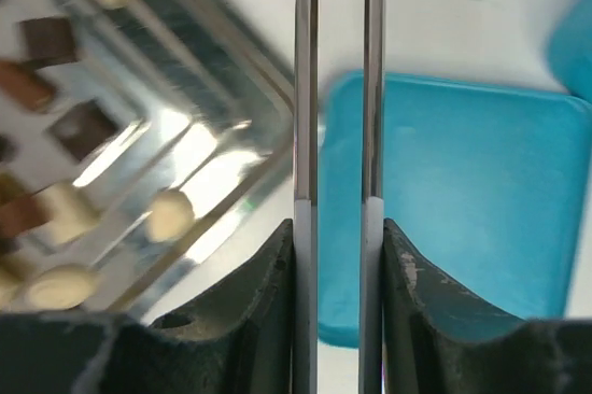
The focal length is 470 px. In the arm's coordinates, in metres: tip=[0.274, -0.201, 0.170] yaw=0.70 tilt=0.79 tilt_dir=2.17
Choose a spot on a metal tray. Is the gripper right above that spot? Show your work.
Metal tray: at (178, 70)
Spot straight below the gripper: (317, 175)
Error right in the picture ≈ -0.087 m
Error up in the picture ≈ 0.066 m
Picture right, in the arm's axes = (cos(yaw), sin(yaw)) = (cos(0.70), sin(0.70)) = (0.765, 0.644)
Picture up, in the arm's axes = (-sin(yaw), cos(yaw)) = (-0.644, 0.765)
Move = error right * picture right + error up * picture up = -0.087 * (0.765, 0.644) + 0.066 * (-0.644, 0.765) = (-0.109, -0.006) m
Target = tip + move = (0.274, -0.201) + (-0.109, -0.006) = (0.165, -0.207) m
Distance to move = sqrt((-0.109)^2 + (-0.006)^2) = 0.109 m
Lined up (within 0.02 m)? 0.109 >= 0.02, so no
